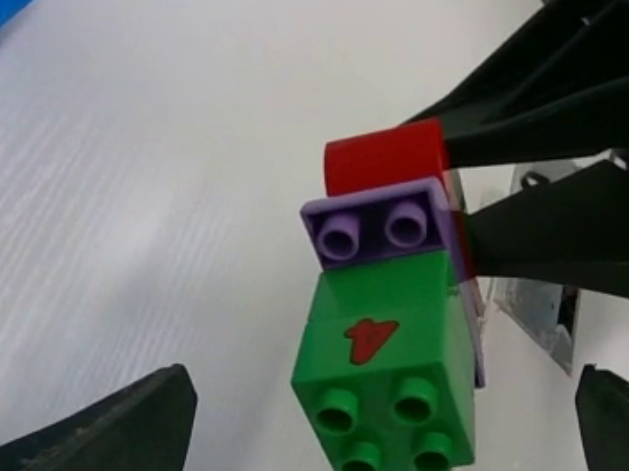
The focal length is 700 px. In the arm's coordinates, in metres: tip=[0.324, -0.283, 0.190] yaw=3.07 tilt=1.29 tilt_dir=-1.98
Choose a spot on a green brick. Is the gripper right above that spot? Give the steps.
Green brick: pixel (393, 412)
Spot straight below the gripper: (381, 383)
Offset right in the picture: about -0.005 m
Offset up in the picture: about -0.007 m
Picture right, in the arm's axes = (cos(yaw), sin(yaw)) = (cos(3.07), sin(3.07)) = (-0.997, 0.072)
Picture up, in the arm's axes = (-sin(yaw), cos(yaw)) = (-0.072, -0.997)
Move = offset right * picture right + offset up * picture up = -0.005 * (-0.997, 0.072) + (-0.007) * (-0.072, -0.997) = (0.005, 0.007) m
New position = tip + move = (0.324, -0.283) + (0.005, 0.007) = (0.329, -0.276) m
Distance to move = sqrt(0.005^2 + 0.007^2) = 0.009 m
Lined up (within 0.02 m)? 0.009 < 0.02, so yes
